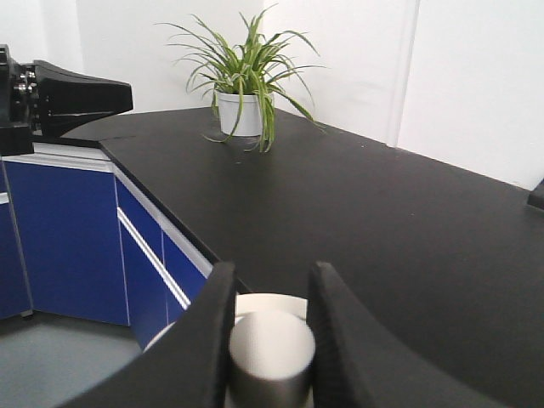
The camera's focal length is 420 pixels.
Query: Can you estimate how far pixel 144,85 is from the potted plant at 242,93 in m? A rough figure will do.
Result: 0.5
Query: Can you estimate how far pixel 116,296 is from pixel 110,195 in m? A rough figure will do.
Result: 0.4
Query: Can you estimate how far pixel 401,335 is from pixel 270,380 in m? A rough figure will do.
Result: 0.5
